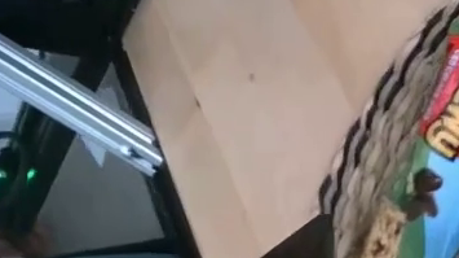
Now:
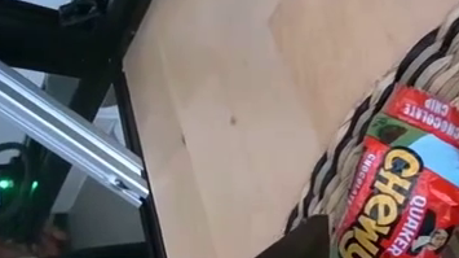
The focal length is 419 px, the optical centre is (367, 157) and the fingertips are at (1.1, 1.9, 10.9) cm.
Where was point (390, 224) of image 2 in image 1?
out of view
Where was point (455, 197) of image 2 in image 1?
out of view
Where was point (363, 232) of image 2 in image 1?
[453, 119]
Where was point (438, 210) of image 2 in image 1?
out of view
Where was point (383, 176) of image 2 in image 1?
out of view
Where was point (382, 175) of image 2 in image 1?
out of view
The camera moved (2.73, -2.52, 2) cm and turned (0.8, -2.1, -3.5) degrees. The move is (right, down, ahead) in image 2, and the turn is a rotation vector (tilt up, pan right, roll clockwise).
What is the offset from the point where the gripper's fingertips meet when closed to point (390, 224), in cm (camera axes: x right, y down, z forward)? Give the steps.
In image 1: out of view, so can't triangulate
Depth ≈ 9.4 cm
Right of the camera = (x − centre x) × depth / focal length = (390 − 367) × 9.4 / 419 = 0.5 cm
Down from the camera = (y − centre y) × depth / focal length = (224 − 157) × 9.4 / 419 = 1.5 cm
Offset = (right, down, depth) − fingertips = (0.5, 1.5, 9.4) − (1.1, 1.9, 10.9) = (-0.6, -0.4, -1.5) cm
If I closed now, would that point be between the fingertips? yes
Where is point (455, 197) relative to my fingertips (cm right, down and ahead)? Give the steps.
In image 1: out of view, so can't triangulate
Depth ≈ 9.2 cm
Right of the camera = (x − centre x) × depth / focal length = (455 − 367) × 9.2 / 419 = 1.9 cm
Down from the camera = (y − centre y) × depth / focal length = (197 − 157) × 9.2 / 419 = 0.9 cm
Offset = (right, down, depth) − fingertips = (1.9, 0.9, 9.2) − (1.1, 1.9, 10.9) = (0.8, -1.0, -1.7) cm
If I closed now, would that point be between the fingertips? maybe
